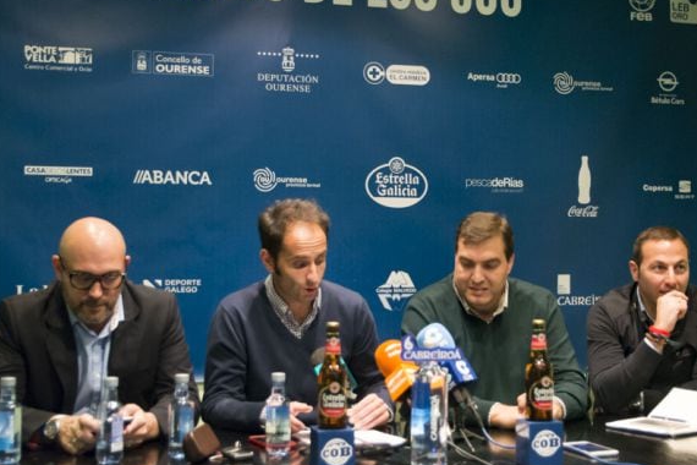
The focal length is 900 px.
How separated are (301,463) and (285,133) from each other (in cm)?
223

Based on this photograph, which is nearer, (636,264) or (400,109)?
(636,264)

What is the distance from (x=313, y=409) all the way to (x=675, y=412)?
42.6 inches

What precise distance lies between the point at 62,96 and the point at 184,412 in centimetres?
211

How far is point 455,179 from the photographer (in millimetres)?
4277

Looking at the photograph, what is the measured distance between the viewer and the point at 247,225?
406cm

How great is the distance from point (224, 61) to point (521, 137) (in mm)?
1449

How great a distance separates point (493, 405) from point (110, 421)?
3.59 feet

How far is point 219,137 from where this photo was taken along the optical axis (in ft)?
13.3

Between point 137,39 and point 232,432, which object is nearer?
point 232,432

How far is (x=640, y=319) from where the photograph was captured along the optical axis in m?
3.26

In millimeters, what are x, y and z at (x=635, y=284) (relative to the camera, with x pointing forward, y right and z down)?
(3360, 1081, 196)

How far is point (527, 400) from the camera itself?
2089 mm

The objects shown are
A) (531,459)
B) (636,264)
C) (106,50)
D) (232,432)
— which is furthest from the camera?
(106,50)

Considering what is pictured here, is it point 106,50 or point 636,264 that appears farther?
point 106,50

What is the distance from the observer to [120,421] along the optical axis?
2.16 meters

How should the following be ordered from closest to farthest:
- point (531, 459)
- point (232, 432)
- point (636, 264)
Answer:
1. point (531, 459)
2. point (232, 432)
3. point (636, 264)

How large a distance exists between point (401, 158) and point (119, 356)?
6.38ft

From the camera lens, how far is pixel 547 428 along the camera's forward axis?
2049mm

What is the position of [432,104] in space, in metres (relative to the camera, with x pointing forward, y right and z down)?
(4.26, 0.40, -0.60)

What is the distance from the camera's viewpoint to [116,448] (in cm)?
215

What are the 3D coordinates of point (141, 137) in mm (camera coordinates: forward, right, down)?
(3987, -904, -414)

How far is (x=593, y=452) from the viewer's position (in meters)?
2.18
